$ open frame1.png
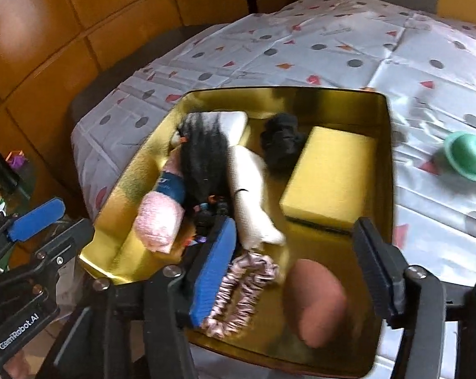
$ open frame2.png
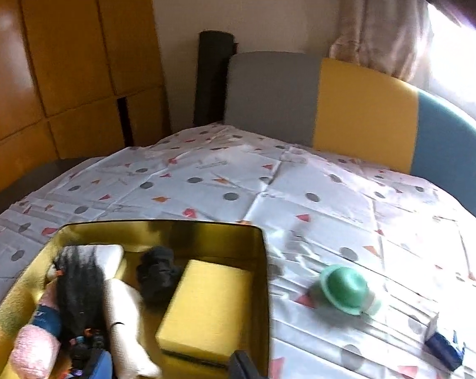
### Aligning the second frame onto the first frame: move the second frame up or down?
up

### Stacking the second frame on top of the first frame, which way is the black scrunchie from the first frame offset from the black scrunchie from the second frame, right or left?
right

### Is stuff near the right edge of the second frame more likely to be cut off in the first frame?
yes

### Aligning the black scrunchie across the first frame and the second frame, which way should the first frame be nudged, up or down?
down

